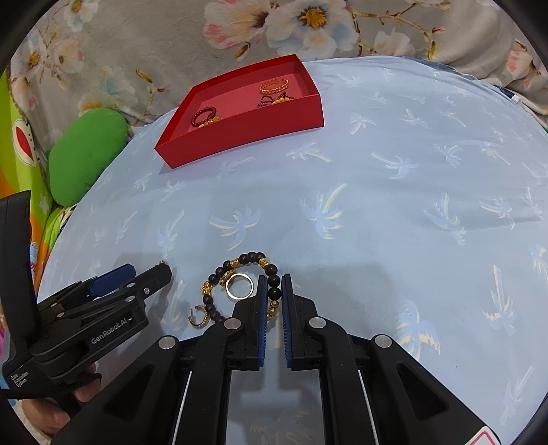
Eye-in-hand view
Depth of the surface at (137, 303) from the viewer (centimeters)? A rough figure will do. 10 centimeters
Nearer to camera: the surface at (353, 285), or the surface at (150, 265)? the surface at (353, 285)
Between the surface at (221, 356) and the surface at (306, 186), which is further from where the shot was taken? the surface at (306, 186)
Depth to the surface at (340, 78), please. Use centimeters. A rough figure will do. 32 centimeters
